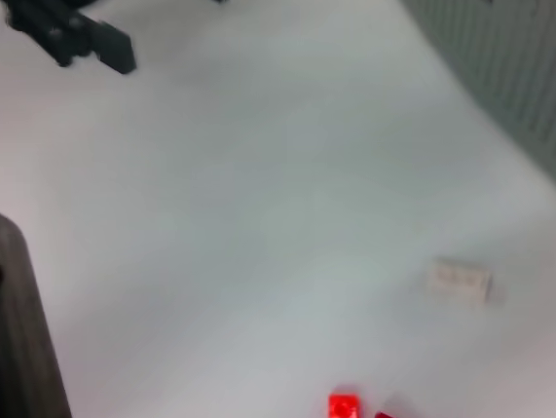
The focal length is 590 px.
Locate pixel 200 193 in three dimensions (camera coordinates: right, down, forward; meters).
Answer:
(-0.055, -0.011, 0.417)

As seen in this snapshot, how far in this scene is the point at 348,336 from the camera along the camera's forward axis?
34.9 cm

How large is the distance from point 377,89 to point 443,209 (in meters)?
0.107

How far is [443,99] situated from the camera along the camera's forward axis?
0.408 metres

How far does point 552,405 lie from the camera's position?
31.0cm

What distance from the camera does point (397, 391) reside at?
33.0cm

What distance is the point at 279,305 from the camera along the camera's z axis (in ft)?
1.204

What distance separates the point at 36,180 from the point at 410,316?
295 mm

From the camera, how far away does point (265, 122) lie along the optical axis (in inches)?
17.01

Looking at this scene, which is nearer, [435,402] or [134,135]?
[435,402]

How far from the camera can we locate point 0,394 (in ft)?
3.318

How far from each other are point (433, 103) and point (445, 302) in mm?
143

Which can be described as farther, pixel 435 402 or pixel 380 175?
pixel 380 175

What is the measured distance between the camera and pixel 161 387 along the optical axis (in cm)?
36.2

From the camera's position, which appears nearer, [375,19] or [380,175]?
[380,175]

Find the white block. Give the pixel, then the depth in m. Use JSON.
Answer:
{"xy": [458, 279], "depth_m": 0.344}

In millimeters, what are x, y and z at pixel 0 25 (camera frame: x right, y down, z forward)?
(-248, -164, 542)

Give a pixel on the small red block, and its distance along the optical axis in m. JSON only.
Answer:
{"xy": [343, 409], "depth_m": 0.326}

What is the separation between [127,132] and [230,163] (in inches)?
3.61
